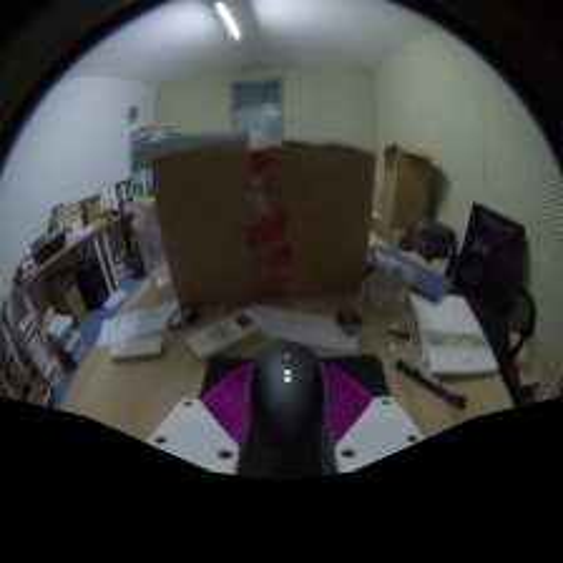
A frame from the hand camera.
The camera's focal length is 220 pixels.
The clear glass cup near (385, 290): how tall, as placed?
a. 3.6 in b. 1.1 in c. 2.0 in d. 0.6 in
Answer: c
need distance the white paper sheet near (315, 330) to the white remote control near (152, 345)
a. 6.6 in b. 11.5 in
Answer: b
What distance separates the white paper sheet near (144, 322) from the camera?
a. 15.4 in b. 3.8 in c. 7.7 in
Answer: a
